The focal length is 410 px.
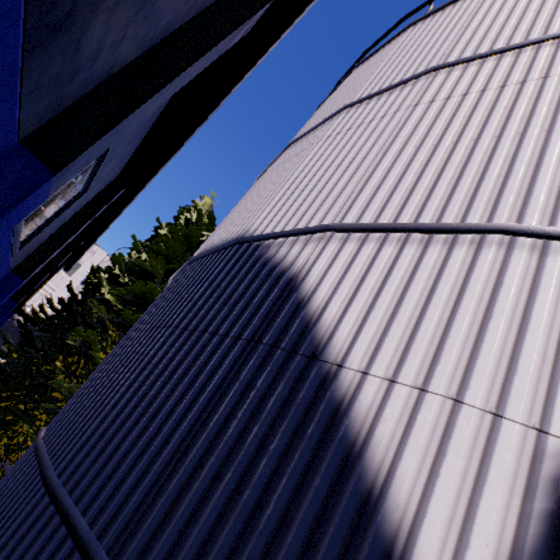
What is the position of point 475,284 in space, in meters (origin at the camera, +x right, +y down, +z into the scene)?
(1.26, 0.02, 2.75)

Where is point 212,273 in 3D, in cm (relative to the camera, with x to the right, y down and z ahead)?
(-83, -9, 485)

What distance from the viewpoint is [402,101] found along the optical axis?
5.21 m

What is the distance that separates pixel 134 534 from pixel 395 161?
388 cm

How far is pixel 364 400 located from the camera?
253cm

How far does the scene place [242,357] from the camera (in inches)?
128

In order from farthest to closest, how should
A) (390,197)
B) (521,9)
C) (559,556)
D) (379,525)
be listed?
(521,9) → (390,197) → (379,525) → (559,556)

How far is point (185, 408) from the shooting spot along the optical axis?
3.20 metres

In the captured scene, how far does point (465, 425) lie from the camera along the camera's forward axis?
87.2 inches

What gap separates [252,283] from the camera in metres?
4.04

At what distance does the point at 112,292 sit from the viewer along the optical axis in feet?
53.5

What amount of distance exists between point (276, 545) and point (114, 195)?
14434mm

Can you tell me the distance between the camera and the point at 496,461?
207cm

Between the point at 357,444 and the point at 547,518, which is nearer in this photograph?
the point at 547,518

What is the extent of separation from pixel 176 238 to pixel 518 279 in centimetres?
1717

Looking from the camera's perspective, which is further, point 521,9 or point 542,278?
point 521,9

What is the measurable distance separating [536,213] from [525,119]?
1.30m

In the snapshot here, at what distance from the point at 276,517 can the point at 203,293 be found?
2.67m

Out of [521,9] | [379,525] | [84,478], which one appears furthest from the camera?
[521,9]

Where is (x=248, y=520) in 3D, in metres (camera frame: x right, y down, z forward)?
(-0.18, 1.33, 2.34)

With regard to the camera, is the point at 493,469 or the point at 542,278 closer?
the point at 493,469

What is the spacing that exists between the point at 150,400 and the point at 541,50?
17.7ft

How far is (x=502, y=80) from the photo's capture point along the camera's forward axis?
173 inches
